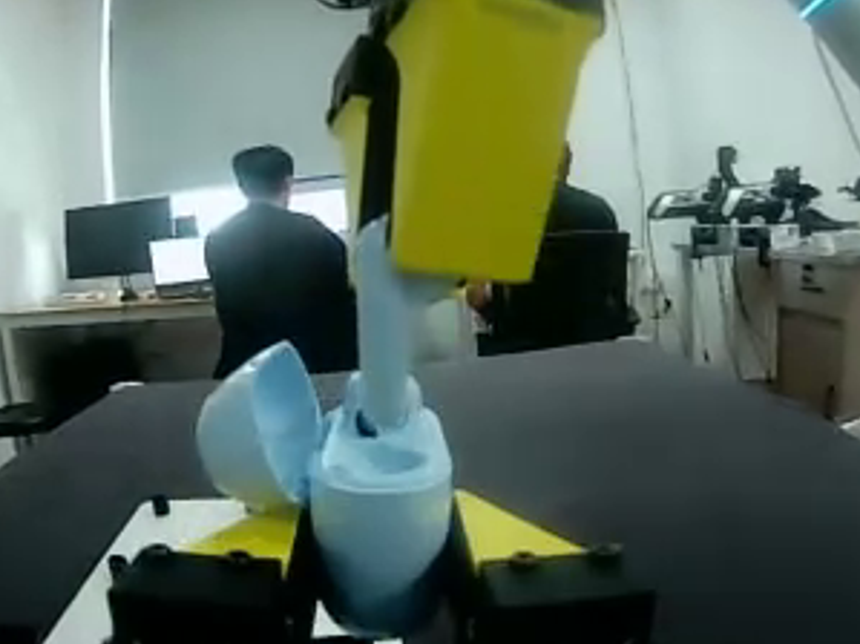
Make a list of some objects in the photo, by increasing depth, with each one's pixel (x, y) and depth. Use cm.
- black office chair: [576, 294], 173.0 cm
- computer monitor: [179, 265], 235.3 cm
- computer monitor: [107, 240], 250.2 cm

